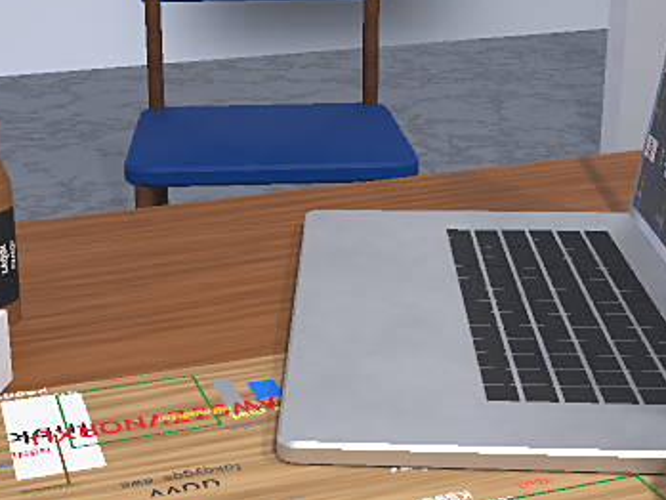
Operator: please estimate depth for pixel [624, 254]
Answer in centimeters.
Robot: Depth: 79.2 centimetres.
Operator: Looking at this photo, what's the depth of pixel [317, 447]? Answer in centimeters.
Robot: Looks like 54.6 centimetres.
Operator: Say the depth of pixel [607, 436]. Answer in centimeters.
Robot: Roughly 55.8 centimetres.
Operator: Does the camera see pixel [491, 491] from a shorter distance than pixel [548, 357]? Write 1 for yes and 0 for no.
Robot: 1
